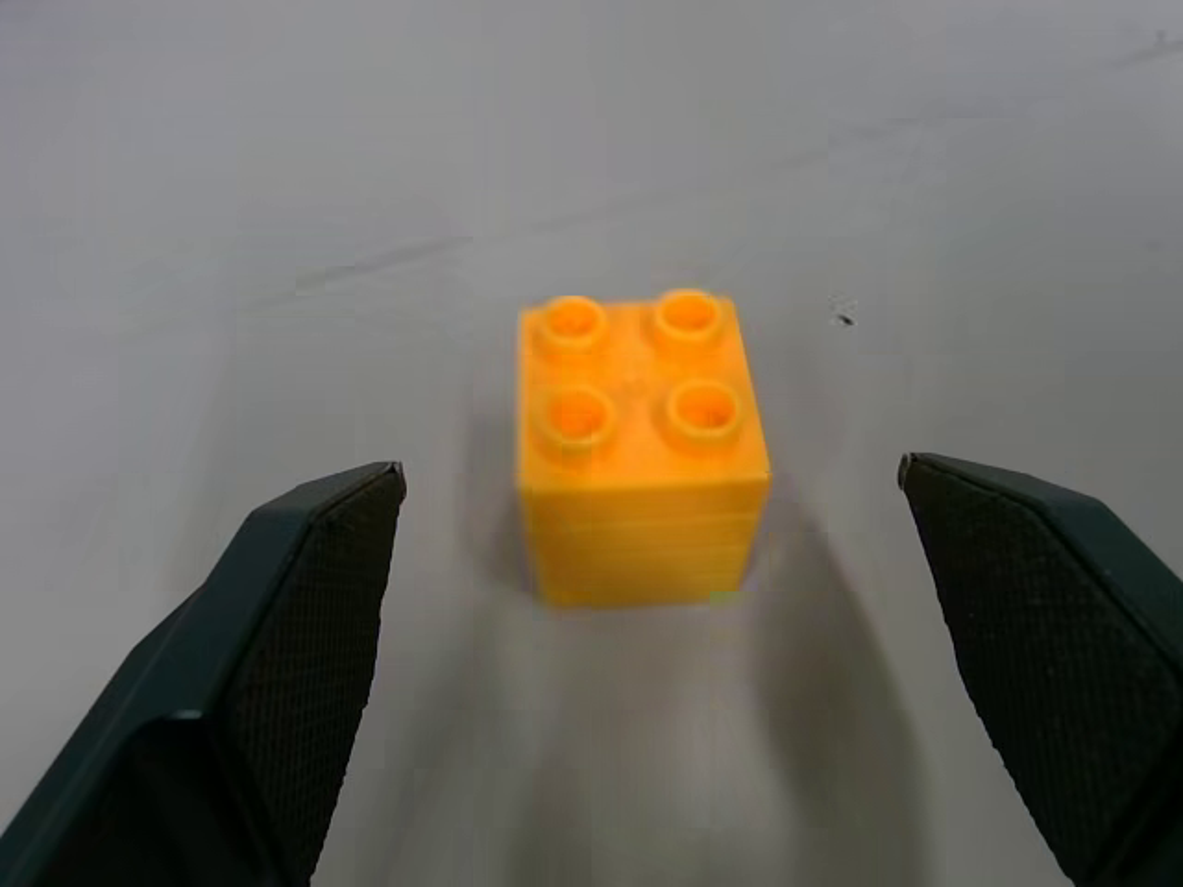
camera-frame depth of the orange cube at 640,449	4 inches
